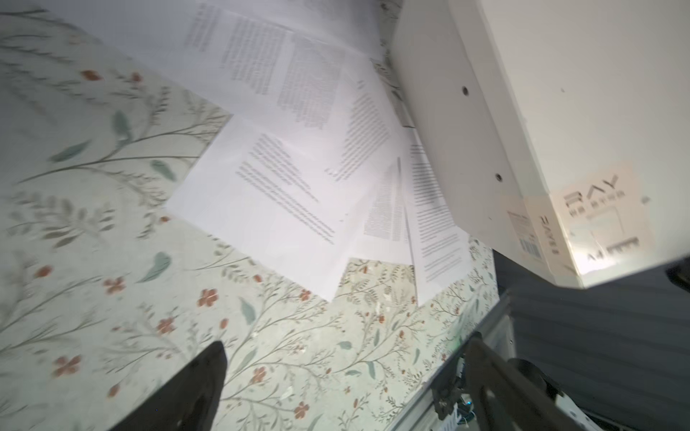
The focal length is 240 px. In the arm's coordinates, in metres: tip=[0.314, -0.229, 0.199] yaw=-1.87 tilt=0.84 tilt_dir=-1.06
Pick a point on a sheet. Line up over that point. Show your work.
Sheet: pixel (252, 195)
Spot straight below the gripper: (229, 288)
Error right in the picture ≈ 0.019 m
Error up in the picture ≈ 0.088 m
Picture right, in the arm's axes = (cos(yaw), sin(yaw)) = (cos(-1.87), sin(-1.87)) = (-0.295, -0.956)
Picture up, in the arm's axes = (-sin(yaw), cos(yaw)) = (0.956, -0.295)
Move = error right × picture right + error up × picture up = 0.019 × (-0.295, -0.956) + 0.088 × (0.956, -0.295) = (0.079, -0.044) m
Goal = tip + move = (0.314, -0.229) + (0.079, -0.044) = (0.393, -0.273) m
Distance to move = √(0.079² + (-0.044)²) = 0.090 m
Lined up to begin with (within 0.02 m)? 0.090 ≥ 0.02, so no
